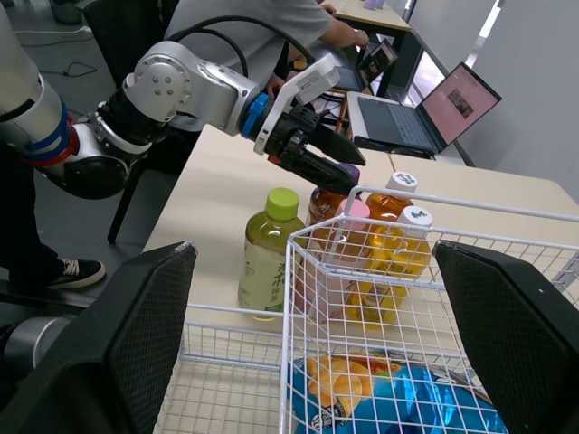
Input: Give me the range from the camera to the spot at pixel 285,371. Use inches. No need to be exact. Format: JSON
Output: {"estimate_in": 7}
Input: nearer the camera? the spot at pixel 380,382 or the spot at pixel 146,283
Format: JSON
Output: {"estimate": "spot at pixel 146,283"}
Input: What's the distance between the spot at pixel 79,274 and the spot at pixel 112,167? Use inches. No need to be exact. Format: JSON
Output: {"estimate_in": 35}
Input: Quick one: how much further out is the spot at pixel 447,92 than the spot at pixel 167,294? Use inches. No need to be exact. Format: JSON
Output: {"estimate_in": 42}
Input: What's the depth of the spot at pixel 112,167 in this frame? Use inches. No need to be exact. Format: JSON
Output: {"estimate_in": 15}
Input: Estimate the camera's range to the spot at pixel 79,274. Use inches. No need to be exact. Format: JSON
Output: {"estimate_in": 43}
